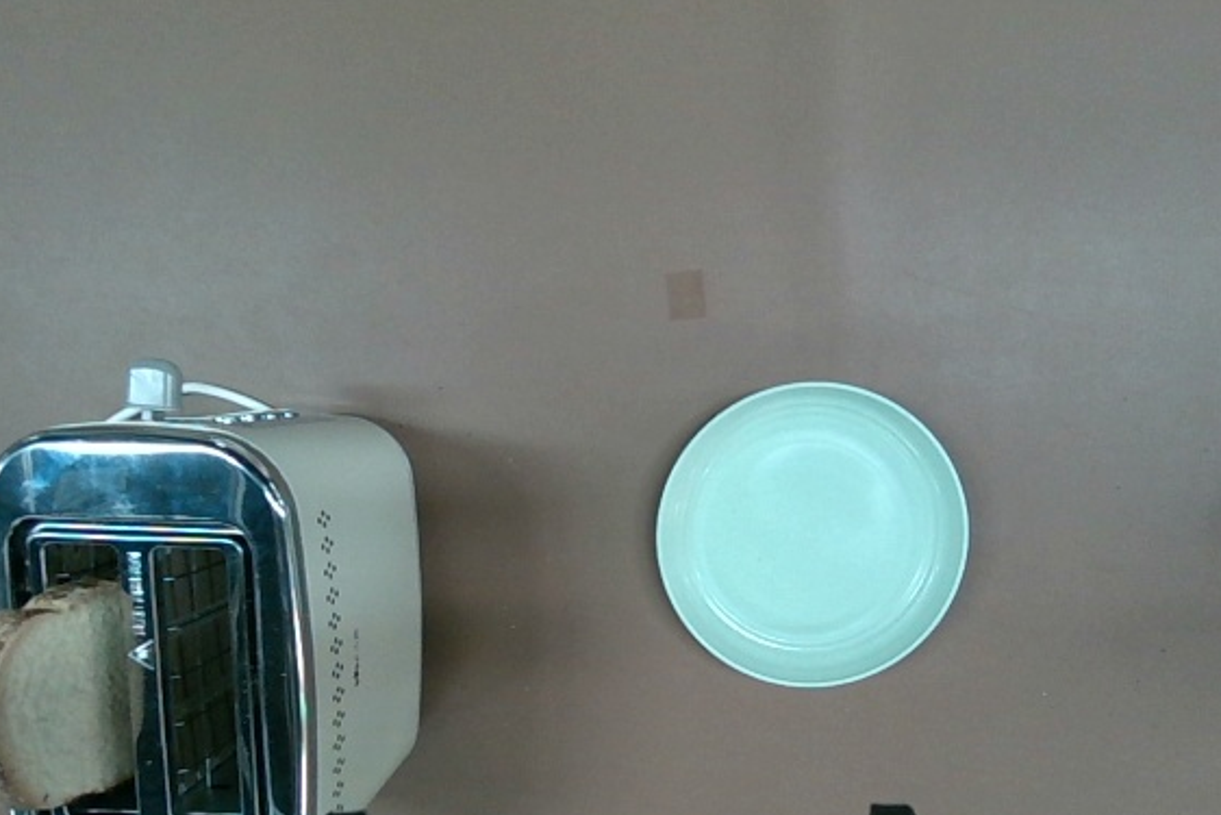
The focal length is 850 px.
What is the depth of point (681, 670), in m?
0.580
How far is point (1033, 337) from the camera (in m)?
0.540
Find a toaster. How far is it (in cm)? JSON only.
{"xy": [253, 527], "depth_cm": 38.5}
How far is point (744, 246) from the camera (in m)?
0.537
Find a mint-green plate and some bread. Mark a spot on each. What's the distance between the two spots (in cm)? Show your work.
Mint-green plate: pixel (813, 531), depth ≈ 55.6 cm
Bread: pixel (55, 674), depth ≈ 38.0 cm
Offset across the image ≈ 37.8 cm
Depth offset = 55.6 - 38.0 = 17.6 cm
Total distance = sqrt(offset across the image^2 + depth offset^2) = sqrt(37.8^2 + 17.6^2) = 41.7 cm
